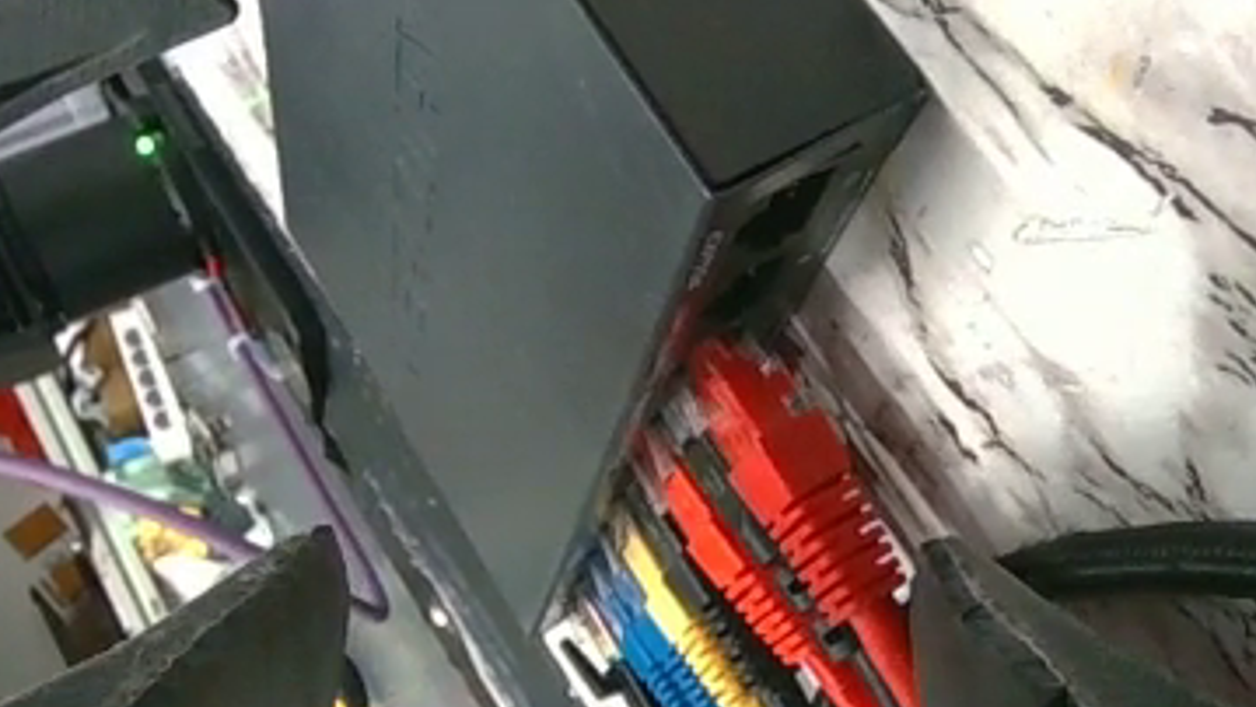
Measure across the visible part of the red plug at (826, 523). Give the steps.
Actual span ≈ 1.1 cm
Opposite edges: (782, 549), (870, 498)
Span in the image = √((870 - 782)² + (549 - 498)²) = 102 px
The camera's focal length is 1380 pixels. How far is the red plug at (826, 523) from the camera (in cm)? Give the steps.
Distance from the camera = focal length × actual span / span in the image = 1380 × 1.1 / 102 = 14.9 cm
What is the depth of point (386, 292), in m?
0.228
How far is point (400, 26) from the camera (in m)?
0.165
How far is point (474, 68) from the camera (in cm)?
15.0
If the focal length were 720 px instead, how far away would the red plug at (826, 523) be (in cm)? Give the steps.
Distance from the camera = focal length × actual span / span in the image = 720 × 1.1 / 102 = 7.8 cm
